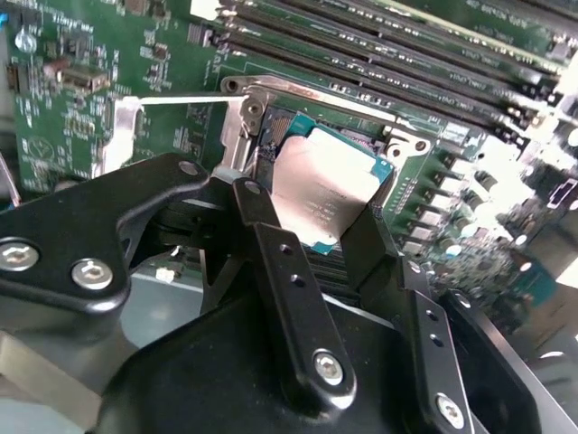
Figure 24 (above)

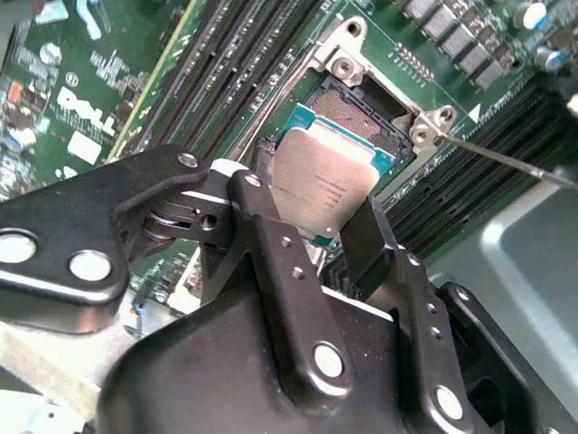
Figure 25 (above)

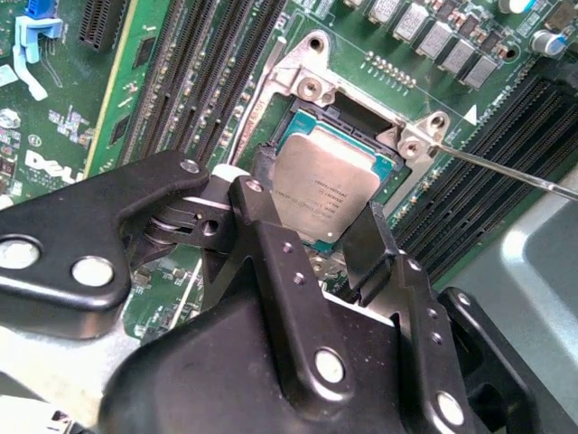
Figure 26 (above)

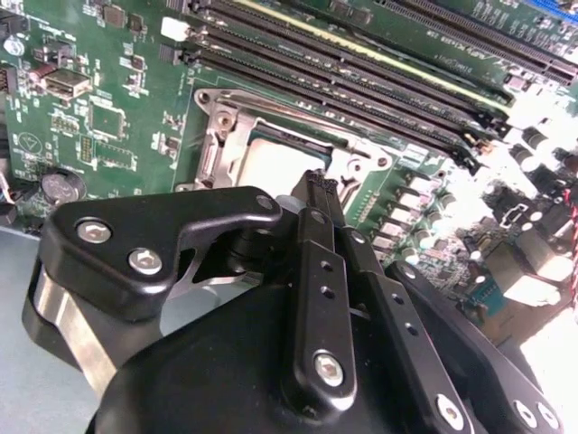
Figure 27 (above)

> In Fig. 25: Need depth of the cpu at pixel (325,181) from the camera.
0.144 metres
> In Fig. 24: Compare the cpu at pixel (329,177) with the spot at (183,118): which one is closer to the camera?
The cpu at pixel (329,177)
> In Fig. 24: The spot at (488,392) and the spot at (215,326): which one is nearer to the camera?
The spot at (215,326)
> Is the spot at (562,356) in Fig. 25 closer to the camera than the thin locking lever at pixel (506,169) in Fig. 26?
No
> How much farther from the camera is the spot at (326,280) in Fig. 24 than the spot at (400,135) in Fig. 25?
0.059 metres
